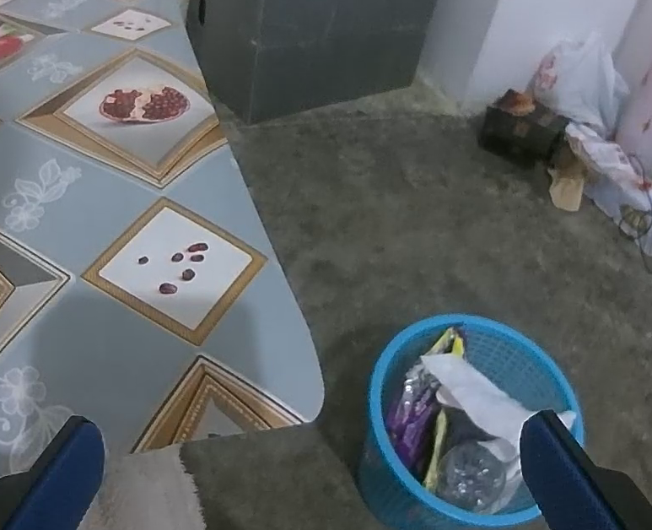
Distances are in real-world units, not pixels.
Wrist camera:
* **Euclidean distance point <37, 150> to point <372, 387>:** 37.0 cm.
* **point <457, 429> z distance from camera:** 49.6 cm.
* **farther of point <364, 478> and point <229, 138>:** Point <229, 138>.
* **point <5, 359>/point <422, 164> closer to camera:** Point <5, 359>.
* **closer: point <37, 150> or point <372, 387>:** Point <37, 150>.
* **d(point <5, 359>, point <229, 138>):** 96.2 cm.
